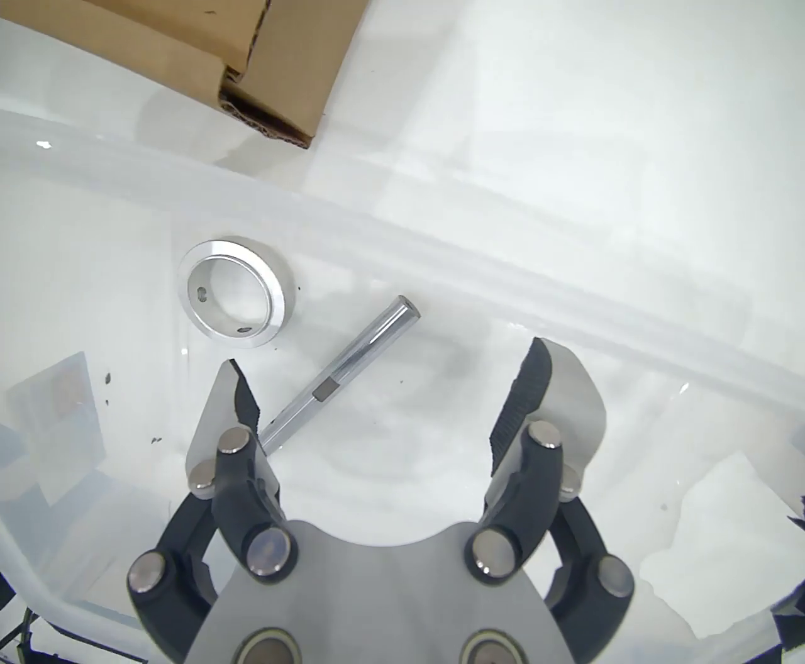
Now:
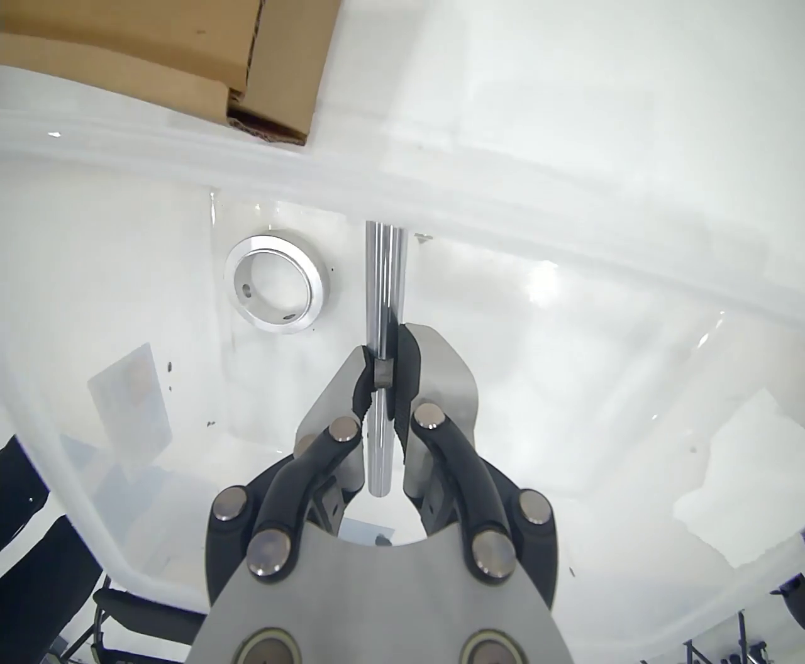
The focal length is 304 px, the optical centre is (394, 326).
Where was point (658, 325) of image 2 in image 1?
[636, 377]
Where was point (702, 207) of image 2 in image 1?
[688, 263]
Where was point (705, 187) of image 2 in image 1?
[692, 243]
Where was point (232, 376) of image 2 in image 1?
[180, 391]
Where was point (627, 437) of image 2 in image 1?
[596, 490]
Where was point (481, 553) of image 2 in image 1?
on the gripper
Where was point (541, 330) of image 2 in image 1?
hidden
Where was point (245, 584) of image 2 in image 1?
on the gripper
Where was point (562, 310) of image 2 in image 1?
hidden
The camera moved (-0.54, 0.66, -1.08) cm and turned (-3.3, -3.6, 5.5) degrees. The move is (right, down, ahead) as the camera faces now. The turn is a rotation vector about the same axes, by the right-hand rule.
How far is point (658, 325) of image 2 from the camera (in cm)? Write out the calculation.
Match in image 1: (636, 377)
Lens distortion: too large to triangulate
Depth ≈ 16.4 cm
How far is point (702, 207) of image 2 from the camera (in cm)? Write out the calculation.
Match in image 1: (688, 263)
Lens distortion: too large to triangulate
Depth ≈ 13.5 cm
